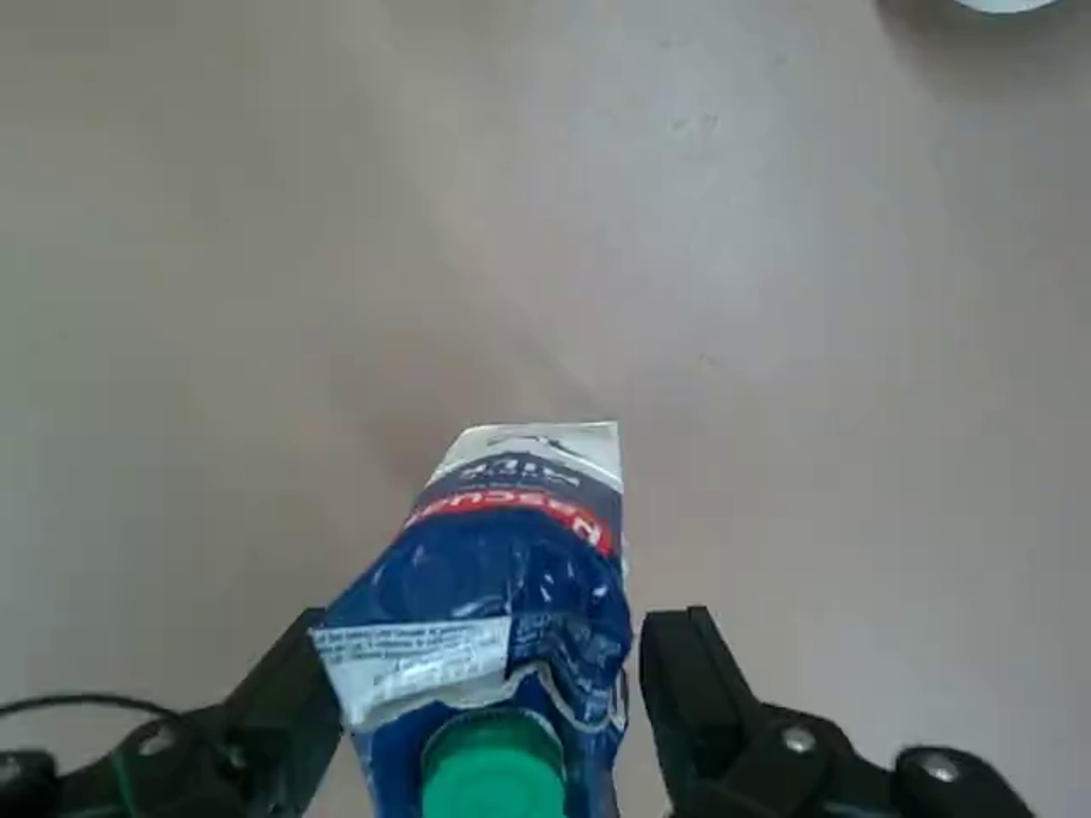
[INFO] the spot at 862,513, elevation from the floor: 0 millimeters
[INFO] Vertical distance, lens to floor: 317 millimeters
